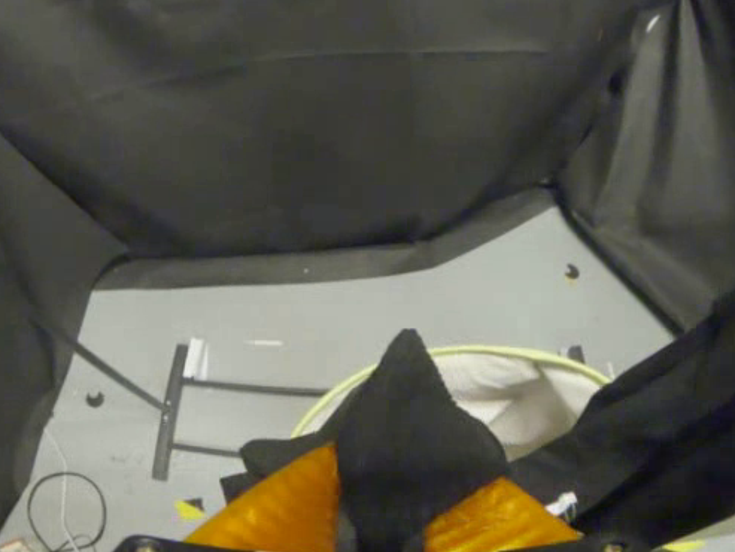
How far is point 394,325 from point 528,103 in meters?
0.61

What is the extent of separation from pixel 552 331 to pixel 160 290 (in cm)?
92.6

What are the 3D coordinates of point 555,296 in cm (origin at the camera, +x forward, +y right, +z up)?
(106.9, 44.2, -6.5)

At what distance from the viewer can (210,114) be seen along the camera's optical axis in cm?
79.3

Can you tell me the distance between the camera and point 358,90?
0.80 meters

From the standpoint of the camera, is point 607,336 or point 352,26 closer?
point 352,26

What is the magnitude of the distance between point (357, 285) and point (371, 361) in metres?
0.22

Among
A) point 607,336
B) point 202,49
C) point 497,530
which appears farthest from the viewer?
point 607,336

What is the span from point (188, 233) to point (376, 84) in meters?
0.59

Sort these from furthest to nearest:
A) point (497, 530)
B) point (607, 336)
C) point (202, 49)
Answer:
point (607, 336)
point (202, 49)
point (497, 530)

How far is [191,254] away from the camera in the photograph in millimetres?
1144

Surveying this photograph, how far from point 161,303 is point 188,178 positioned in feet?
1.18

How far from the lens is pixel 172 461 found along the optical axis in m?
0.83

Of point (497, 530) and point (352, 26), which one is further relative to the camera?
point (352, 26)

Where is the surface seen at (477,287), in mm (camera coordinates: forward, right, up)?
(1096, 257, -34)

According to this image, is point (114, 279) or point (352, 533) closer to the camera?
point (352, 533)

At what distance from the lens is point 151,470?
0.81 metres

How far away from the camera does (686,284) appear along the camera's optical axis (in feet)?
3.40

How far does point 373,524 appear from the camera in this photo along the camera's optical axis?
0.10 meters

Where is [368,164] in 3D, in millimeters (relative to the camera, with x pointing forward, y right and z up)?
(964, 2, 261)

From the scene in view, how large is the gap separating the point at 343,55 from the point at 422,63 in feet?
0.47

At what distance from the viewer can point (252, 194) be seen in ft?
3.25

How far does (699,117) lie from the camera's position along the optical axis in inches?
29.43
